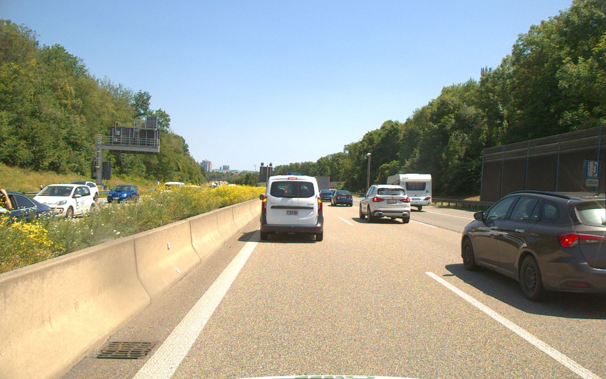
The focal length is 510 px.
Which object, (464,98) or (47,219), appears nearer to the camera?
(47,219)

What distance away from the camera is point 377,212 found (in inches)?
876

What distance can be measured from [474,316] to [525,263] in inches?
66.2

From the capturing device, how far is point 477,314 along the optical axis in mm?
6360

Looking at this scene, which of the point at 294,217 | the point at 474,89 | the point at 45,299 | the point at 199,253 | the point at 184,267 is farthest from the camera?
the point at 474,89

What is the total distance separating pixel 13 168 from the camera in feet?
188

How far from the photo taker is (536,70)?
4511 centimetres

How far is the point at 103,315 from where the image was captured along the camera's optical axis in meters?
5.01

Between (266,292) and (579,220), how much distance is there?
13.9 ft

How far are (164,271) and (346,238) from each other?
332 inches

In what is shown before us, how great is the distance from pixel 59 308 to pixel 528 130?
45.6 metres

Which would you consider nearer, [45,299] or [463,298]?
[45,299]

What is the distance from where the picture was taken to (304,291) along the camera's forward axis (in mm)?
7501

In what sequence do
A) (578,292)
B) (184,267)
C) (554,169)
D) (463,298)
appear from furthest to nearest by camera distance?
1. (554,169)
2. (184,267)
3. (463,298)
4. (578,292)

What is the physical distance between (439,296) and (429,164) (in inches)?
2718

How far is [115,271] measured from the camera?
5692mm

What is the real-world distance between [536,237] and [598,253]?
47.1 inches

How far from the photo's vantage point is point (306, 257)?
11074mm

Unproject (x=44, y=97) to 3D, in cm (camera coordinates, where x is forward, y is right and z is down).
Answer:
(7302, -3770, -1217)

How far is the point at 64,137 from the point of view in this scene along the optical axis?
78347 mm

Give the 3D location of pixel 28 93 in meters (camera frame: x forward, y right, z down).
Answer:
(62.87, -34.50, -10.90)

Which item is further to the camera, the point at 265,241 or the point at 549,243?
the point at 265,241

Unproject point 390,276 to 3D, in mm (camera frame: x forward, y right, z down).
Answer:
(8841, 1430, 1490)
